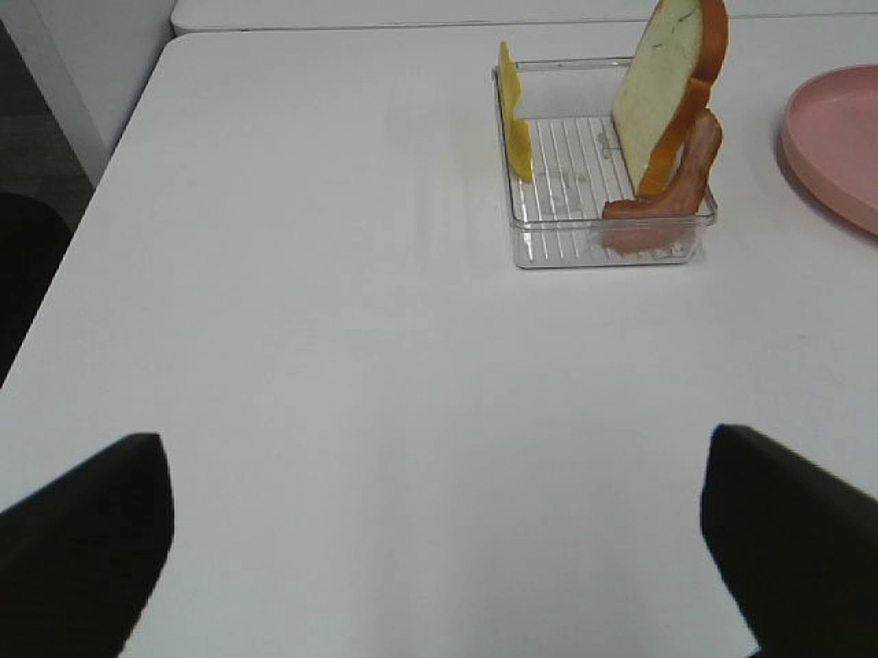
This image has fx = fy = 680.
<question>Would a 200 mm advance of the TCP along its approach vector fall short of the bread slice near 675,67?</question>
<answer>yep</answer>
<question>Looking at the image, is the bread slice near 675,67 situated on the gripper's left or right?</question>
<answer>right</answer>
